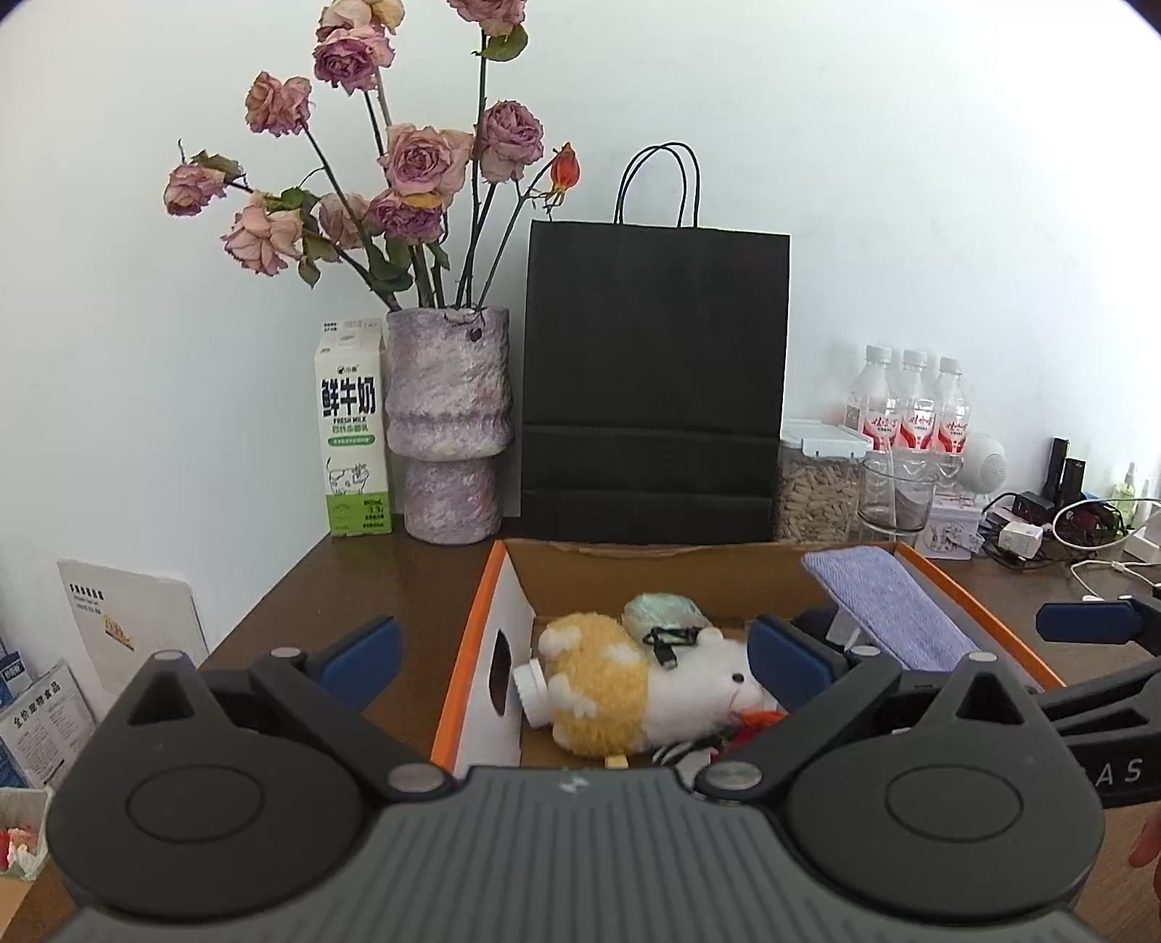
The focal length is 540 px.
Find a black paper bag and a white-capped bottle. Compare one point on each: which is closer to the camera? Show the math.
Black paper bag: at (654, 378), depth ≈ 50.9 cm
White-capped bottle: at (534, 693), depth ≈ 28.1 cm
Compare the depths: 28.1 < 50.9
Answer: white-capped bottle
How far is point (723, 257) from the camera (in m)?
0.47
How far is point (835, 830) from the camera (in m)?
0.05
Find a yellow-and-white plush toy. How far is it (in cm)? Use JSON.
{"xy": [625, 682], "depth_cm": 26.3}
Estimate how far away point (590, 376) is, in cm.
51.2
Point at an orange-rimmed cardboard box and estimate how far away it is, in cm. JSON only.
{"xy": [472, 639], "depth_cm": 26.9}
